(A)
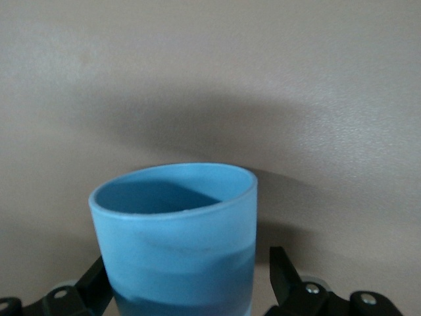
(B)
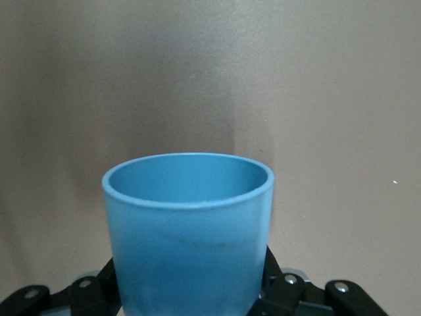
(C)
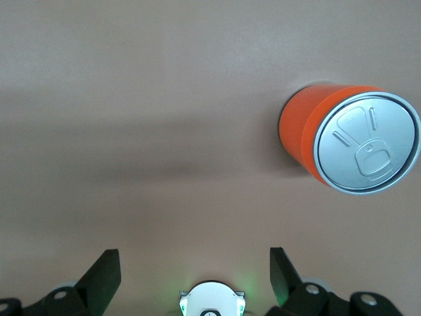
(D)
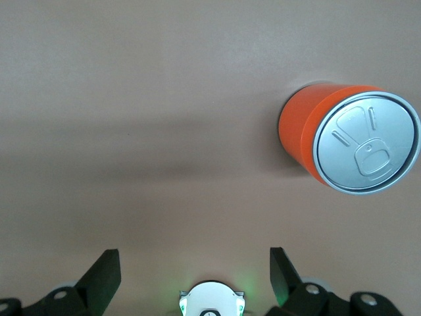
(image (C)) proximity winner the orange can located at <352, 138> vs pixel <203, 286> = orange can located at <352, 138>
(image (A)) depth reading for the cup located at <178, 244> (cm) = 9.7
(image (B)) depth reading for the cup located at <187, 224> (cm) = 8.5
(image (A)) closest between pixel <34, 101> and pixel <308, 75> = pixel <308, 75>
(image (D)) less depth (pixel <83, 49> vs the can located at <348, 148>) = can located at <348, 148>
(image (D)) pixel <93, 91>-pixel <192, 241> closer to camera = pixel <93, 91>
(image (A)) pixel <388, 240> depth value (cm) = 14.2
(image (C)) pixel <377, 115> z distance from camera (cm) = 37.6
